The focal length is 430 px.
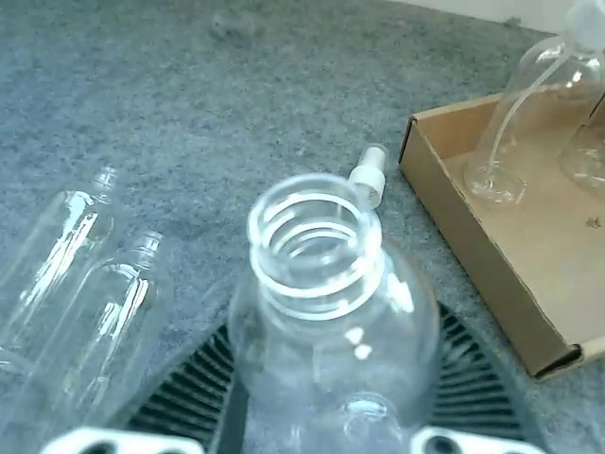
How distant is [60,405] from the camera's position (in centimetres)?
19.3

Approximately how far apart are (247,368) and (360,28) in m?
0.360

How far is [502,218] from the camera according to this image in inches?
10.27

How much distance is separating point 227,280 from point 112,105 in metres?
0.176

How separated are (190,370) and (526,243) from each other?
0.719 ft

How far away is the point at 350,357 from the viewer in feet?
0.303

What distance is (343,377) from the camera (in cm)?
9.3

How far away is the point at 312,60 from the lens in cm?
35.6

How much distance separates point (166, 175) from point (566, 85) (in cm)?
23.0

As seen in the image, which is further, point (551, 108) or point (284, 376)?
point (551, 108)

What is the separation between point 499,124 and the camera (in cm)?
25.2

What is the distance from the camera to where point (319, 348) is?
0.092m

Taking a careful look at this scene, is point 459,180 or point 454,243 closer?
point 454,243

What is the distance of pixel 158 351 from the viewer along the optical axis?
209 millimetres

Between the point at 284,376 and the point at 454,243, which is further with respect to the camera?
the point at 454,243

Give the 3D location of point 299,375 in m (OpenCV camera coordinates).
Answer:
(-0.003, 0.033, 0.094)

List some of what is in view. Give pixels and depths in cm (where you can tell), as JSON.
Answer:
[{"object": "clear bottle", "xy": [317, 274]}, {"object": "cardboard box", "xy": [473, 227], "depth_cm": 21.6}]

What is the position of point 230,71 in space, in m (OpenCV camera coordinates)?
(-0.067, -0.126, 0.344)
